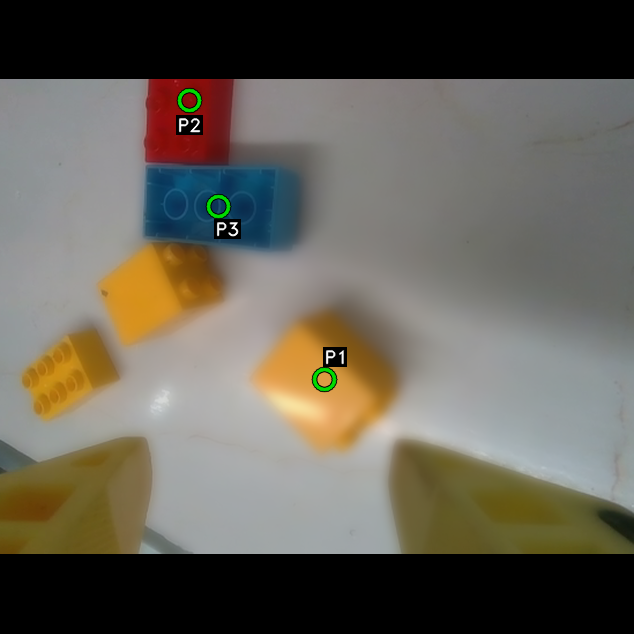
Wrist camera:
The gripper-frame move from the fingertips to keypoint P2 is 3.3 centimeters to the left, 6.2 centimeters up and 13.1 centimeters forward.
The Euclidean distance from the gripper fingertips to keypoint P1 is 6.5 centimeters.
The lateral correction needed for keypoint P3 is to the left.
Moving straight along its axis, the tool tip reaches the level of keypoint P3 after 11.3 centimeters.
